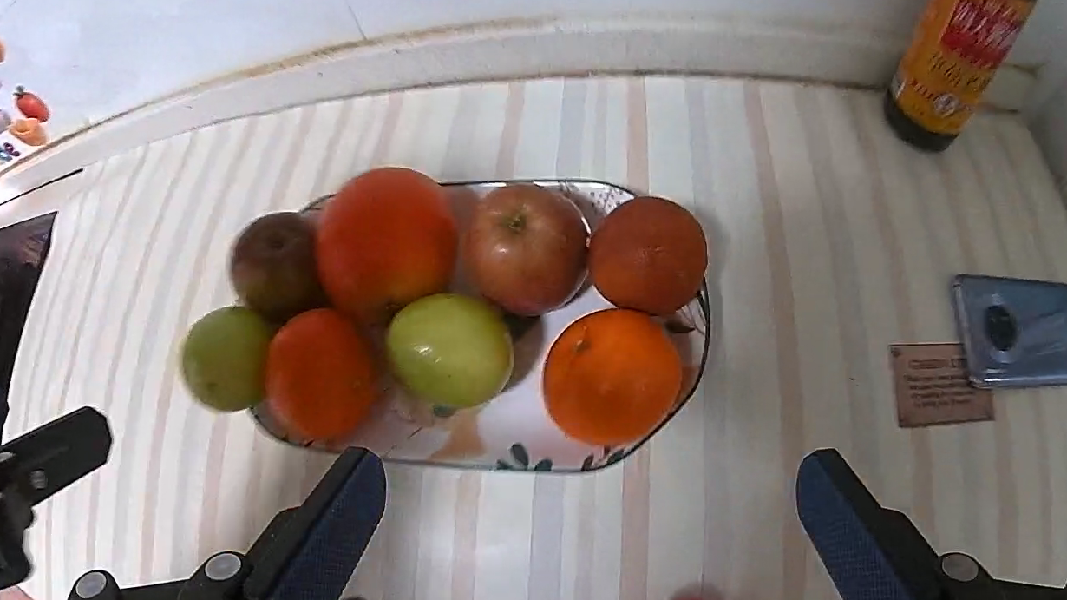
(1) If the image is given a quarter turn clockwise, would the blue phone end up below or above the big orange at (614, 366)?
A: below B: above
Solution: A
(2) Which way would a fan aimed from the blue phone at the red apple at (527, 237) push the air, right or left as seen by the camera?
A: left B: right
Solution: A
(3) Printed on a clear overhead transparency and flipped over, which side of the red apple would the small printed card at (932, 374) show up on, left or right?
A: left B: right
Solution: A
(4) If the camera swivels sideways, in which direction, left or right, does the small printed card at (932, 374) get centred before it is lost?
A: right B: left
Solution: A
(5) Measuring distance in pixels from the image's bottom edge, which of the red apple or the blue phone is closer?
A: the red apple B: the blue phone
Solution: B
